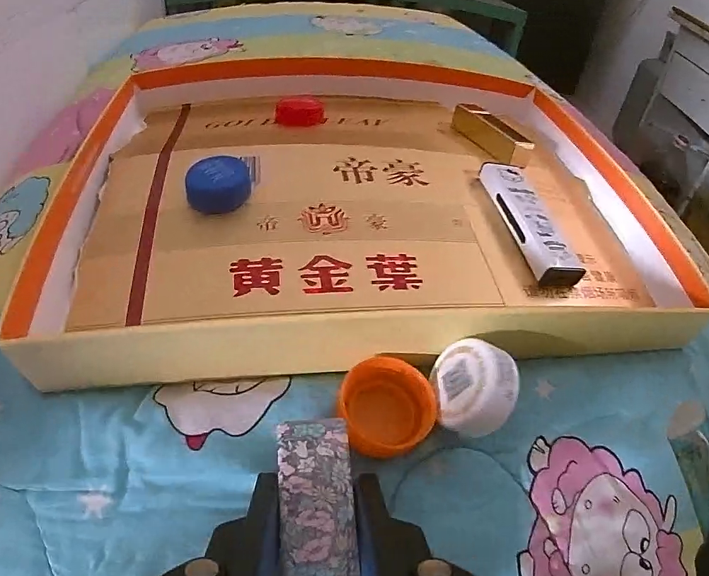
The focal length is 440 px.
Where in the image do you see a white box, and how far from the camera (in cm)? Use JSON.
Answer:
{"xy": [534, 224], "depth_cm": 19.9}

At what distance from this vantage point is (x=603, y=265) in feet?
0.69

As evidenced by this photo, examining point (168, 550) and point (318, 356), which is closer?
point (168, 550)

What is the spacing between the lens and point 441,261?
0.19 metres

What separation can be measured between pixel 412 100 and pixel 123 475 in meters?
0.30

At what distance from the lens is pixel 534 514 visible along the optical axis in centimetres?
12.0

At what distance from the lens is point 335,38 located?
0.43 metres

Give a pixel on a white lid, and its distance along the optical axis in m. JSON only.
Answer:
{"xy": [475, 385], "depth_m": 0.124}

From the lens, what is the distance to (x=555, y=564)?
4.27 inches

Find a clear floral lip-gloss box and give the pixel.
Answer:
(318, 518)

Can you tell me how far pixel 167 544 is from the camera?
10.0 cm

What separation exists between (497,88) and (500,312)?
0.813 ft

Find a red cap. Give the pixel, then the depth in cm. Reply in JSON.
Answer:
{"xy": [298, 111], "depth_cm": 25.1}

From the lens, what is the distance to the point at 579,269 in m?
0.18

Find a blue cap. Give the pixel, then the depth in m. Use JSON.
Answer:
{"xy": [219, 183], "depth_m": 0.183}

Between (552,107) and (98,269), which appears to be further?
(552,107)

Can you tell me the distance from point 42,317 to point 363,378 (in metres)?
0.12

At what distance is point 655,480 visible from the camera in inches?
5.18

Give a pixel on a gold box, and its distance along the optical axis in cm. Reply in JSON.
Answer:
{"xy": [492, 129], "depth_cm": 25.4}

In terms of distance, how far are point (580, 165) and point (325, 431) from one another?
0.846 ft

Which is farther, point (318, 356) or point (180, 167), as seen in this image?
point (180, 167)

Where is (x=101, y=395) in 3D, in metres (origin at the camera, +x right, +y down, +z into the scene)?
(-0.086, 0.034, 0.127)

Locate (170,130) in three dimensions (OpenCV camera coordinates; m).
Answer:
(-0.112, -0.104, 0.245)
